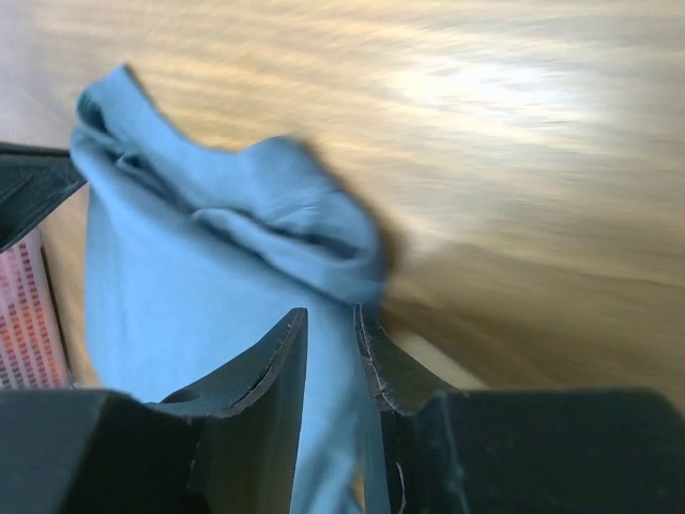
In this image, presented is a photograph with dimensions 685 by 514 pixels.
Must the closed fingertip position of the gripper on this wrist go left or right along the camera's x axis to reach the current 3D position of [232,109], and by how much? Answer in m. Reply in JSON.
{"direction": "left", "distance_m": 0.045}

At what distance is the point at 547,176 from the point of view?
10.6 centimetres

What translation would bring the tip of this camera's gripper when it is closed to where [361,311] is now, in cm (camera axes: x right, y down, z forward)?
(1.1, -0.2, -0.2)

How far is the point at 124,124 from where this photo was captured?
25.3 centimetres

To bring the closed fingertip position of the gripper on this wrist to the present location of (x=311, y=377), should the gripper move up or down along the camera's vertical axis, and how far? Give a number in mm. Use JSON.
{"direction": "down", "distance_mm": 28}

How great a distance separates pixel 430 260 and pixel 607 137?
0.195ft

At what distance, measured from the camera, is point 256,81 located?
0.175 meters

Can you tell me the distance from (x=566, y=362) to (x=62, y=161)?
316 millimetres

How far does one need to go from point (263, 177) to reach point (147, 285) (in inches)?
5.20

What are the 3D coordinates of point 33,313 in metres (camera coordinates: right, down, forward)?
(-0.408, 0.069, 0.548)

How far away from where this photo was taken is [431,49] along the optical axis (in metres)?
0.118

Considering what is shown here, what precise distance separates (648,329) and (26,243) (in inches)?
24.46

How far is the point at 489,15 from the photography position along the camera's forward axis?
4.16 inches

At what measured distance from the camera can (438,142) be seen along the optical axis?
0.124 meters

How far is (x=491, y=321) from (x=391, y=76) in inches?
3.18

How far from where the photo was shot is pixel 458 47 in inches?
4.45

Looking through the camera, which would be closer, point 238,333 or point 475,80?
point 475,80

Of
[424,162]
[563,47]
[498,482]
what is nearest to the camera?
[498,482]

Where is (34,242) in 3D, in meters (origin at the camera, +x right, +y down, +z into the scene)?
(-0.386, -0.022, 0.521)

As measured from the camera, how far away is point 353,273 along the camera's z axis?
0.150m

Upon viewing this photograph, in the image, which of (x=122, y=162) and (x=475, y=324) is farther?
(x=122, y=162)

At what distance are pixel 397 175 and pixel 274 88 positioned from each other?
2.67 inches

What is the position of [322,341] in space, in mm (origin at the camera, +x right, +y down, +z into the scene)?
(-9, 32, 166)

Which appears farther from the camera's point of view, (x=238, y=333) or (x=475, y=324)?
(x=238, y=333)

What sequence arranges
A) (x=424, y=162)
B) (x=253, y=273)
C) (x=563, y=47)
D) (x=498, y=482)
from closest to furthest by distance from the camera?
(x=498, y=482) → (x=563, y=47) → (x=424, y=162) → (x=253, y=273)

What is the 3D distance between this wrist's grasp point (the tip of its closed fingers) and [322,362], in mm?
28

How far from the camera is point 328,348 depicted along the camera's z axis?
0.165m
